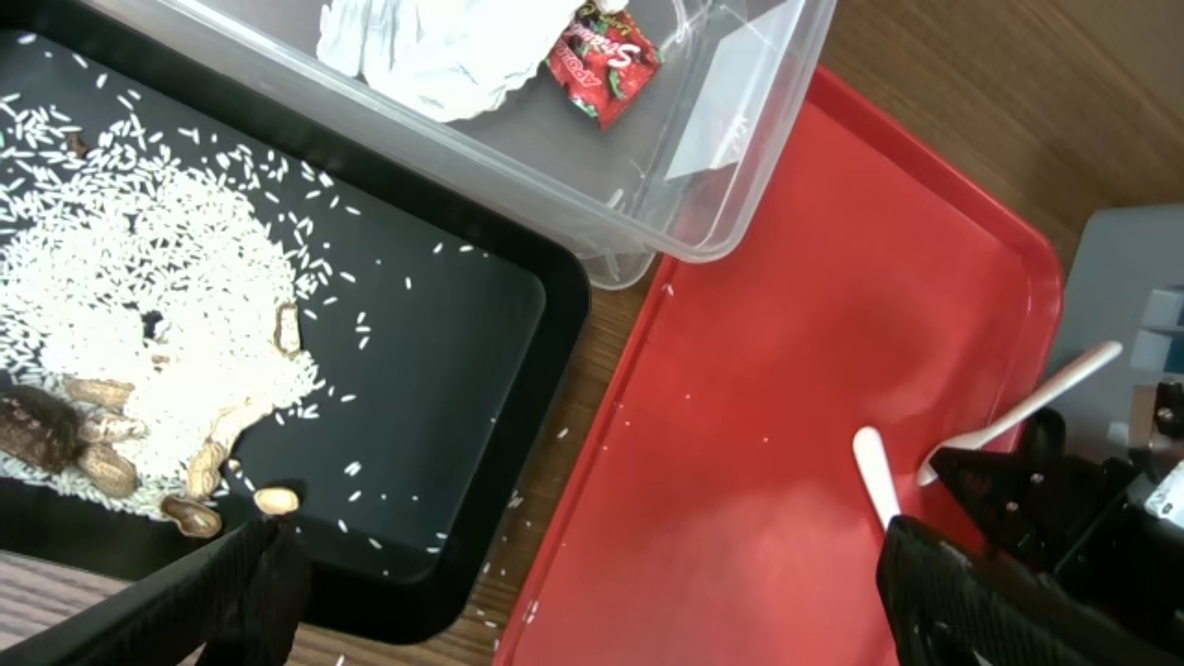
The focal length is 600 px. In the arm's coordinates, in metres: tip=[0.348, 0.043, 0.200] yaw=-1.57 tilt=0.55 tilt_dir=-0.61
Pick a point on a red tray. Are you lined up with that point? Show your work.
Red tray: pixel (874, 315)
Where the gripper would land: (449, 397)
Gap right in the picture ≈ 0.264 m
Gap up in the picture ≈ 0.044 m
Picture right, in the arm's axes = (cos(yaw), sin(yaw)) = (cos(-1.57), sin(-1.57)) = (0.001, -1.000)
Picture up, in the arm's axes = (-sin(yaw), cos(yaw)) = (1.000, 0.001)
Move = gap right × picture right + gap up × picture up = 0.264 × (0.001, -1.000) + 0.044 × (1.000, 0.001) = (0.044, -0.264) m
New position = tip + move = (0.348, 0.043) + (0.044, -0.264) = (0.392, -0.221) m
Distance to move = √(0.044² + (-0.264)²) = 0.268 m
Lined up (within 0.02 m)? 0.268 ≥ 0.02, so no
